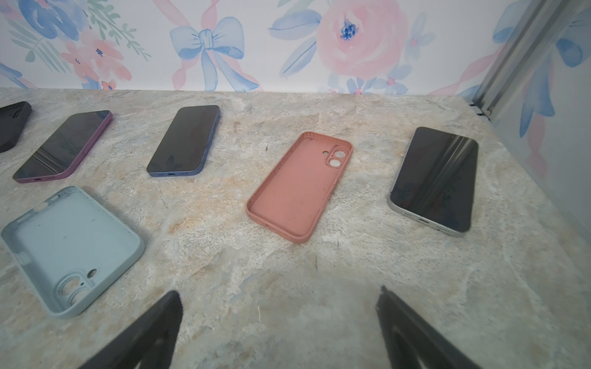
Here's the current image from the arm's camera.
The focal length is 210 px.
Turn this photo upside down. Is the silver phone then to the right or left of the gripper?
Left
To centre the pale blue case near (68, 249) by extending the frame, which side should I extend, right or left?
Left
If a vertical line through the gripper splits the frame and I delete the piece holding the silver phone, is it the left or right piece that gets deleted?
Right
